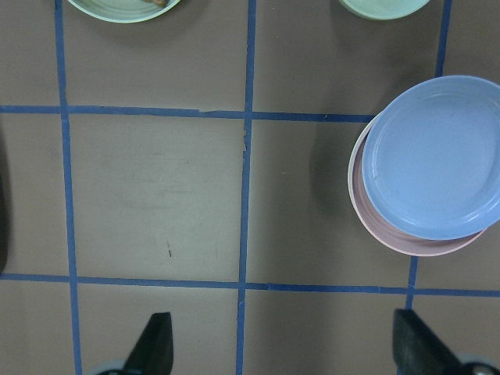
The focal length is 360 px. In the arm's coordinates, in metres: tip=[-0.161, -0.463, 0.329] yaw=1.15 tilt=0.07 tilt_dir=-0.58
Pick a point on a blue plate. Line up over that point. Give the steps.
Blue plate: pixel (431, 154)
Spot straight below the gripper: (264, 186)
Offset right in the picture: about 0.216 m
Offset up in the picture: about 0.043 m
Picture right, in the arm's axes = (cos(yaw), sin(yaw)) = (cos(1.15), sin(1.15)) = (0.408, 0.913)
Picture up, in the arm's axes = (-sin(yaw), cos(yaw)) = (-0.913, 0.408)
Move = offset right * picture right + offset up * picture up = 0.216 * (0.408, 0.913) + 0.043 * (-0.913, 0.408) = (0.049, 0.215) m
Goal = tip + move = (-0.161, -0.463) + (0.049, 0.215) = (-0.112, -0.248) m
Length of the move = sqrt(0.049^2 + 0.215^2) = 0.221 m
Already lined up (within 0.02 m)? 0.221 >= 0.02, so no
